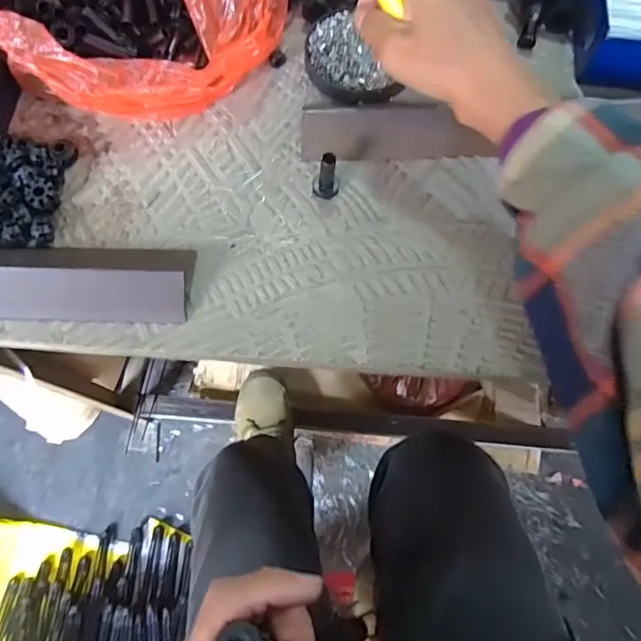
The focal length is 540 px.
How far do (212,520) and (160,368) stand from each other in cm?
55.4

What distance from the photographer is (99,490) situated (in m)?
1.083

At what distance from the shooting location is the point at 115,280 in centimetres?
32.5

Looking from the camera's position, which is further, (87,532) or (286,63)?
(87,532)

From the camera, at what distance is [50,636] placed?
0.990 meters

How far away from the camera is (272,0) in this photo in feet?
1.218

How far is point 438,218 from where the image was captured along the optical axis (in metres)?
0.368

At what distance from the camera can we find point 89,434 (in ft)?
3.641

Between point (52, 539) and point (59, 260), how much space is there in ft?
2.950

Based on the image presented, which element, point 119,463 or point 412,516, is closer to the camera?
point 412,516

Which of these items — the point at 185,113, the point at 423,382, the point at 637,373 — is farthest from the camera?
the point at 423,382

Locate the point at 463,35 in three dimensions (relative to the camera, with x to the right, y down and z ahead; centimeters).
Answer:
(7.8, -15.7, 28.6)

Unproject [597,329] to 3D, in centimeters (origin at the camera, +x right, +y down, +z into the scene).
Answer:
(12.7, 0.2, 26.8)

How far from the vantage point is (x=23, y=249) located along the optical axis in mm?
349

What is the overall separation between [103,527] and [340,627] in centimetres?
70.6

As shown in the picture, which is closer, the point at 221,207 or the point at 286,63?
the point at 221,207

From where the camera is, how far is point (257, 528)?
1.760ft

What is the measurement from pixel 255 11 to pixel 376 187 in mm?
156

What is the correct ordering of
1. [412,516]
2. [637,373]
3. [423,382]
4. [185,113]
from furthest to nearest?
[423,382] → [412,516] → [185,113] → [637,373]

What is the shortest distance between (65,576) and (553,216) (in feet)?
3.516

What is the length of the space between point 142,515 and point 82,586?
14.6 cm

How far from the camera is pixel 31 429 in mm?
1111

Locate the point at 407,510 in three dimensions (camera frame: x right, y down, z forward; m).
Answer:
(0.082, 0.182, 0.580)
